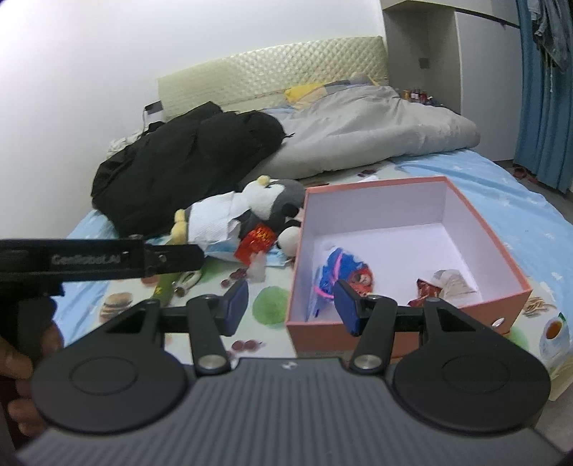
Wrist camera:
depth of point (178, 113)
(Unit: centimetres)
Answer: approximately 189.6 centimetres
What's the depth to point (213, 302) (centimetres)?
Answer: approximately 9.6 centimetres
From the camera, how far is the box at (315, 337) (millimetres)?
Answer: approximately 273 millimetres
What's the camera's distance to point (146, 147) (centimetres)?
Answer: approximately 76.6 centimetres
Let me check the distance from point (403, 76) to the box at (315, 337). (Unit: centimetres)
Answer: approximately 217.3 centimetres
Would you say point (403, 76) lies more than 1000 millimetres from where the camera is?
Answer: yes
